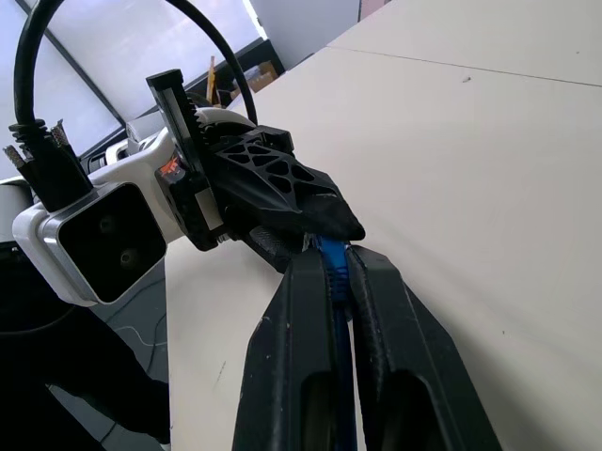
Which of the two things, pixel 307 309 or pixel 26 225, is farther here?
pixel 26 225

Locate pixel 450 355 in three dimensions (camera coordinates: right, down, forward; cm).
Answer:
(2.6, 2.2, 6.2)

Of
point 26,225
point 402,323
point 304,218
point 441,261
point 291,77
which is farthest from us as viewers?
point 291,77

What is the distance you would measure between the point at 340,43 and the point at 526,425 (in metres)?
0.676

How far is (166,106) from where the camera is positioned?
0.474 ft

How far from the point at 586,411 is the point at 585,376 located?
1.4cm

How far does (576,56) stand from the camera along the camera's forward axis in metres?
0.296

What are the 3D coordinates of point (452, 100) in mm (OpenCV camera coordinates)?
(145, -116, 343)

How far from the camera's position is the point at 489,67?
35.3cm

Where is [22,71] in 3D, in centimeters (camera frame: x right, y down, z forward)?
(-10.1, -5.6, 13.4)

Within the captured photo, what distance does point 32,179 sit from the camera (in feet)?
0.468

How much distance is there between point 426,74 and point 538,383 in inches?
13.67

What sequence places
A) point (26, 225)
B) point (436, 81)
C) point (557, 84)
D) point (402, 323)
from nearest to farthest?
1. point (402, 323)
2. point (26, 225)
3. point (557, 84)
4. point (436, 81)

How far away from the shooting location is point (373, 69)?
496mm

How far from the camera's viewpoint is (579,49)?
301 mm

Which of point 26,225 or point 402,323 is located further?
point 26,225

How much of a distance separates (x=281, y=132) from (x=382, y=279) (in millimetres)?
112

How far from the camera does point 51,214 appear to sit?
0.148m

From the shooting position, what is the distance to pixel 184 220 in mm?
168

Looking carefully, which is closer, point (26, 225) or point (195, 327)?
point (26, 225)

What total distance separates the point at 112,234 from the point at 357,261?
0.114m

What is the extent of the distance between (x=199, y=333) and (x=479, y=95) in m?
0.312

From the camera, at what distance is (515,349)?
16.7 centimetres
